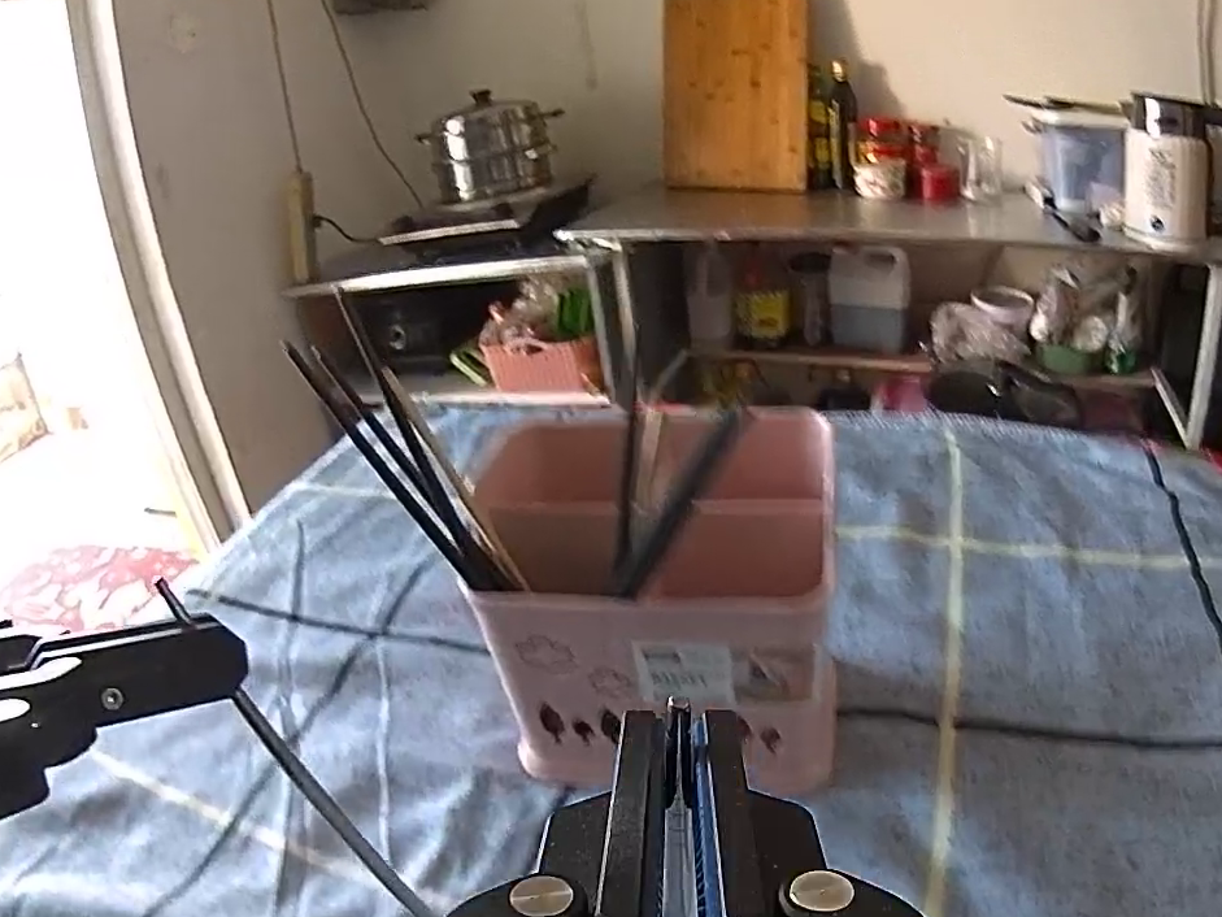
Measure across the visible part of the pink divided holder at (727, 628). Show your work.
Actual size ≈ 14.0 cm
Opposite edges: (469, 603), (830, 601)
Size in pixels = √((830 - 469)² + (603 - 601)²) = 361 px
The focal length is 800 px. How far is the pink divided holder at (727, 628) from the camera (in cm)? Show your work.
Depth = focal length · actual size / size in pixels = 800 · 14.0 / 361 = 31.0 cm
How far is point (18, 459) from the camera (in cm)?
290.9
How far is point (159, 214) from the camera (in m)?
1.163
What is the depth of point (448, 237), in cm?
137.3
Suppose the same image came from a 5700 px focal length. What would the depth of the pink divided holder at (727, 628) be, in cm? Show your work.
Depth = focal length · actual size / size in pixels = 5700 · 14.0 / 361 = 221.1 cm
